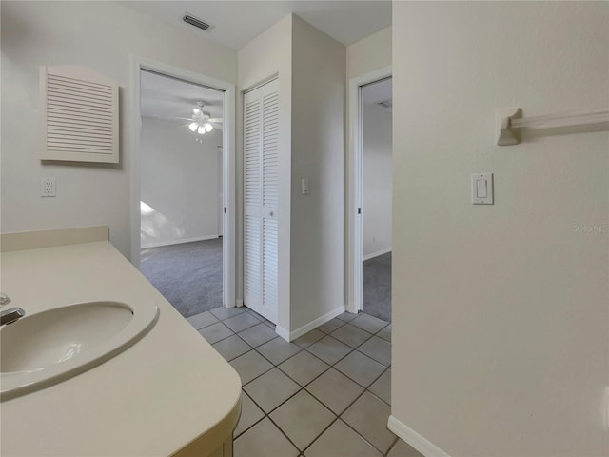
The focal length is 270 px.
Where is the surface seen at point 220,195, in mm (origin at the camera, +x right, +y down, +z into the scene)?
(-2013, -785, 6363)

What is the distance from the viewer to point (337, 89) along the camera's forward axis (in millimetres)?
2361

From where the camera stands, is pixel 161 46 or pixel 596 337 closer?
pixel 596 337

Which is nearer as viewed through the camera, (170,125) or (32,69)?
(32,69)

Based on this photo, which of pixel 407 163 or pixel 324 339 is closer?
pixel 407 163

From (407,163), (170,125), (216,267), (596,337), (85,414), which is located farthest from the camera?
(170,125)

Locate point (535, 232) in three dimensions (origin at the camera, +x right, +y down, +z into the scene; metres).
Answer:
(0.77, 0.01, 0.89)

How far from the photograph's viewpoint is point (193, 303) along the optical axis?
275 centimetres

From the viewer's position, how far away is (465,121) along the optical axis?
1017mm

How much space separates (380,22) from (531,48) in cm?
161

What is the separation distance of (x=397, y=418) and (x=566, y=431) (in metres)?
0.63

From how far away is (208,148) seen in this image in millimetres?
6098

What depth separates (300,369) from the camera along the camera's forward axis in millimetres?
1746

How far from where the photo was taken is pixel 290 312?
209 centimetres

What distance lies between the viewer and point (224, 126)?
2.48 m

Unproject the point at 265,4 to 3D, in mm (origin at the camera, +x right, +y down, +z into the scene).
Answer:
(-280, -1588, 1887)

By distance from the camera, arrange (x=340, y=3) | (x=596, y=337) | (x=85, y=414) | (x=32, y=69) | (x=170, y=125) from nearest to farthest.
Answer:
(x=85, y=414) → (x=596, y=337) → (x=32, y=69) → (x=340, y=3) → (x=170, y=125)

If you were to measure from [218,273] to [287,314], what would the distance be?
1940 mm

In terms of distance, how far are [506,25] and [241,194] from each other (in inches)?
84.7

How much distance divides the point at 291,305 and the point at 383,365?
768 millimetres

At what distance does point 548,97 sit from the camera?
0.84 metres

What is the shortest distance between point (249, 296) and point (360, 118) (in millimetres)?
1985

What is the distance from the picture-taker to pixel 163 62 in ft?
6.75
